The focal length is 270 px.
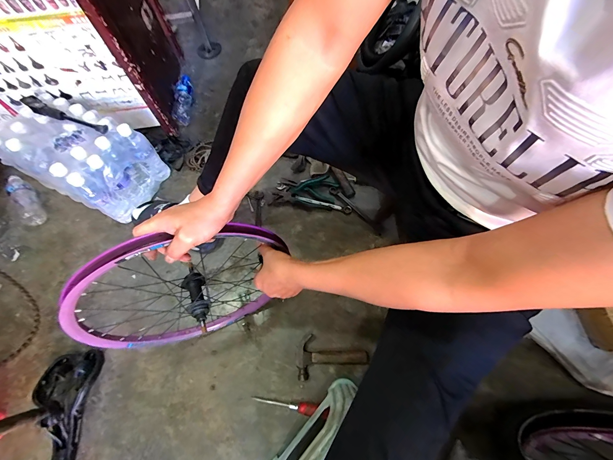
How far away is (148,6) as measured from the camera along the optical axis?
3.088 feet

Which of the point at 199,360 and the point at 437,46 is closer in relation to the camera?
the point at 437,46

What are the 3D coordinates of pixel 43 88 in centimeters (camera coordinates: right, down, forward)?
(-78.0, -42.1, 81.0)

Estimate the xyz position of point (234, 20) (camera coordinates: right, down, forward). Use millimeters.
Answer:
(-341, -998, 1300)

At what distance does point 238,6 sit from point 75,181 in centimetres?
121.3

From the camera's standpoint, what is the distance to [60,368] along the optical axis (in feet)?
2.184

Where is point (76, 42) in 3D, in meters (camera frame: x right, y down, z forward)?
(-0.600, -0.490, 0.713)

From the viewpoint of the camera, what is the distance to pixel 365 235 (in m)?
0.827

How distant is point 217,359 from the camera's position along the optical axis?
2.312 ft

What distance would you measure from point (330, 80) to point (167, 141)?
0.855m

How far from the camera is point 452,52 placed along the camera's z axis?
0.234 m

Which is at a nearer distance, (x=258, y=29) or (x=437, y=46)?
(x=437, y=46)

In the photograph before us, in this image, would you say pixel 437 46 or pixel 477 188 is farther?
pixel 477 188

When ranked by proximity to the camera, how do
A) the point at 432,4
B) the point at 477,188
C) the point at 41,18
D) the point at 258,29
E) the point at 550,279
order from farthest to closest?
the point at 258,29, the point at 41,18, the point at 477,188, the point at 432,4, the point at 550,279

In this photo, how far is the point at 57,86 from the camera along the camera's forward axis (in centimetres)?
81.4

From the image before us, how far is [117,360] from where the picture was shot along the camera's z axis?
27.85 inches

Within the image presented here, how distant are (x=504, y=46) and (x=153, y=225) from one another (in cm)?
42.3

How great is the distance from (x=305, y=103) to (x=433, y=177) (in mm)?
198

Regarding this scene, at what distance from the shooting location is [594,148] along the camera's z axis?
0.521 feet

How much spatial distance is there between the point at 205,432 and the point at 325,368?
0.312 meters

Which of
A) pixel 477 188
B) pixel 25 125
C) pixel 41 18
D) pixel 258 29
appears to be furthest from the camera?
pixel 258 29

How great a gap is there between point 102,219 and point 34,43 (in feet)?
1.604

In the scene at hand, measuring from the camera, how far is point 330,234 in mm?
833
